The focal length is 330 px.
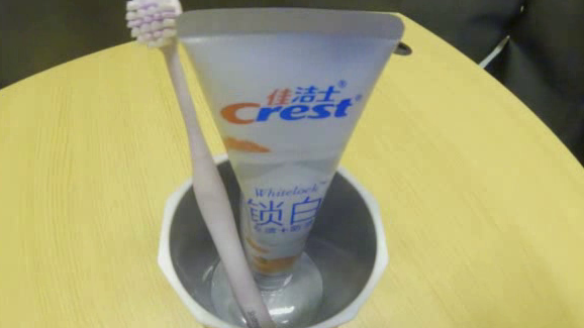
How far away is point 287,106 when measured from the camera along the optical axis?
0.07 meters

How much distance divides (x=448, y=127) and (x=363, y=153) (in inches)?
5.18

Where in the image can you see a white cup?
(337, 297)

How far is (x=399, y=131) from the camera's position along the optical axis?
1.074 feet

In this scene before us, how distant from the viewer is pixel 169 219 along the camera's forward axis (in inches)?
4.01

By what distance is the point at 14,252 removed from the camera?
0.20 metres

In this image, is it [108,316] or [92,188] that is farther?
[92,188]

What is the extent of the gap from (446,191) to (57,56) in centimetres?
56.0

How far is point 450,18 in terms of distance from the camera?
0.60 m

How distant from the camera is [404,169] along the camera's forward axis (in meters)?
0.29

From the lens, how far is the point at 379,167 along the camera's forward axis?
0.950ft

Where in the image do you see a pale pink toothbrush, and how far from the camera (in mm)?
(196,149), 114 mm

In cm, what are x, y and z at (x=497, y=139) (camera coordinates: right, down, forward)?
(25.8, -4.4, 34.9)

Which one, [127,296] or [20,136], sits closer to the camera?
[127,296]

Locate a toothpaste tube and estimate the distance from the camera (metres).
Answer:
(287, 109), 0.066 metres

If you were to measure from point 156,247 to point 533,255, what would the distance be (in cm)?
34.8

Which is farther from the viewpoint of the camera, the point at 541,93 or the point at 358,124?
the point at 541,93

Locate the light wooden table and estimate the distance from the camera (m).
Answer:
(13,239), 0.205 m

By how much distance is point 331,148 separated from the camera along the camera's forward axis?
0.08 meters

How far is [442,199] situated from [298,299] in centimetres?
18.2

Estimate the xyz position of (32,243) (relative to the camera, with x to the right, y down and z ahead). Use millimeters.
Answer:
(-227, 70, 207)
